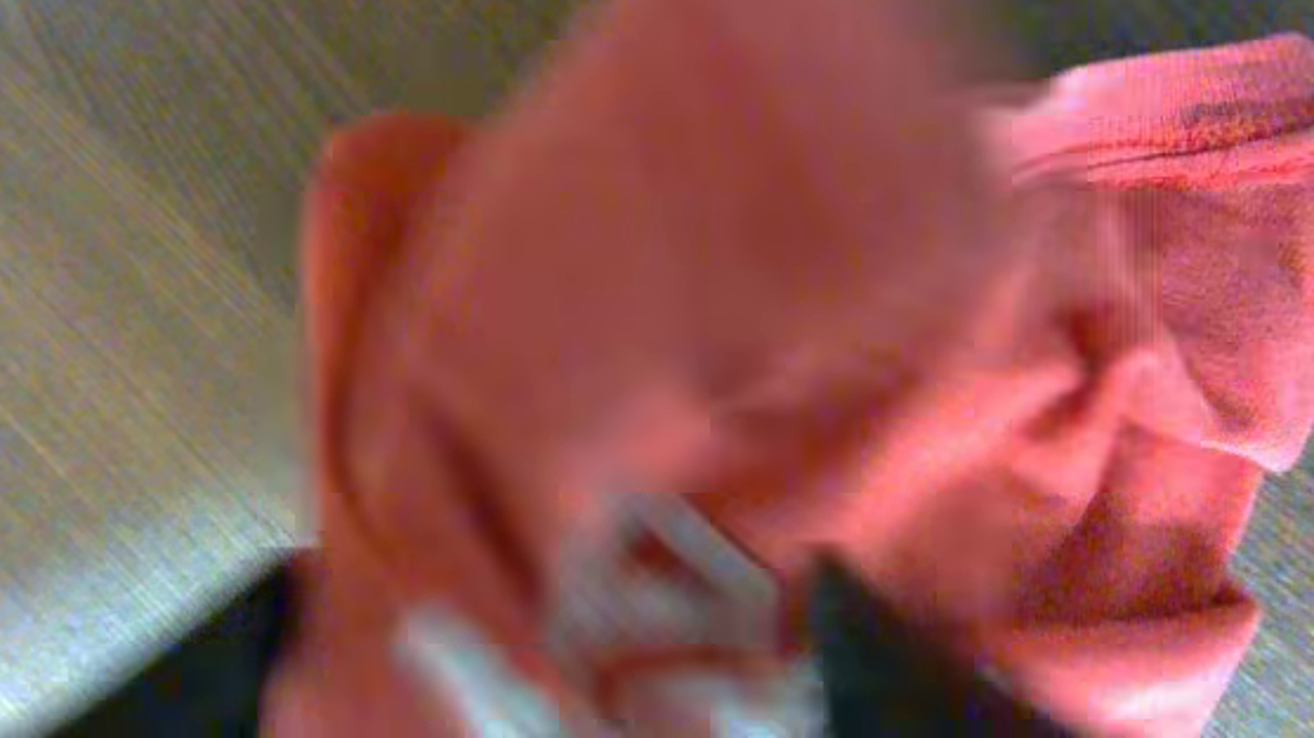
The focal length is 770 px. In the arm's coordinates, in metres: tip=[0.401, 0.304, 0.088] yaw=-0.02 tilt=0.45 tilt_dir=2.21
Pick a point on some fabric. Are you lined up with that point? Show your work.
Fabric: pixel (760, 310)
Going straight down, the gripper lands at: (666, 417)
Offset right in the picture ~ 0.020 m
Offset up in the picture ~ 0.026 m
Picture right, in the arm's axes = (cos(yaw), sin(yaw)) = (cos(-0.02), sin(-0.02)) = (1.000, -0.020)
Picture up, in the arm's axes = (-sin(yaw), cos(yaw)) = (0.020, 1.000)
Move = offset right * picture right + offset up * picture up = 0.020 * (1.000, -0.020) + 0.026 * (0.020, 1.000) = (0.021, 0.026) m
Target = tip + move = (0.401, 0.304) + (0.021, 0.026) = (0.422, 0.330) m
Length of the move = sqrt(0.021**2 + 0.026**2) = 0.033 m
Lined up (within 0.02 m)? 0.033 >= 0.02, so no
